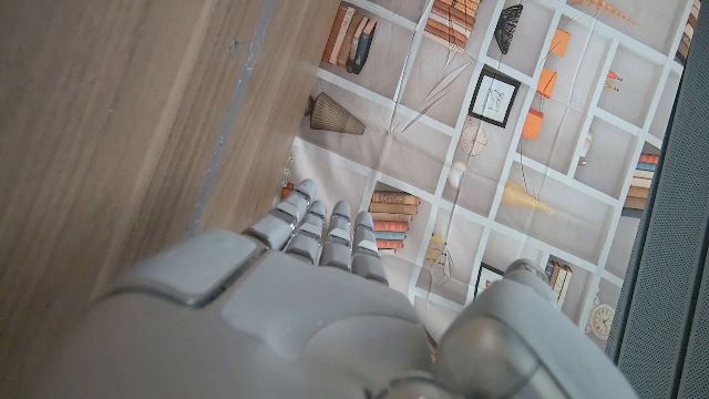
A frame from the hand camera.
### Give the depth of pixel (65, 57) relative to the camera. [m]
Maybe 0.109 m.

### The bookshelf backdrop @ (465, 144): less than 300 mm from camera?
No.

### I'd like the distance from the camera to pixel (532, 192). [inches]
Maybe 23.0 in.

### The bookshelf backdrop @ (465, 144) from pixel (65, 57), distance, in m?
I'd say 0.596 m.

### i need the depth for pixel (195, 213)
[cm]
The depth is 24.6 cm.

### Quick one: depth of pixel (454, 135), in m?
About 0.564 m from the camera.

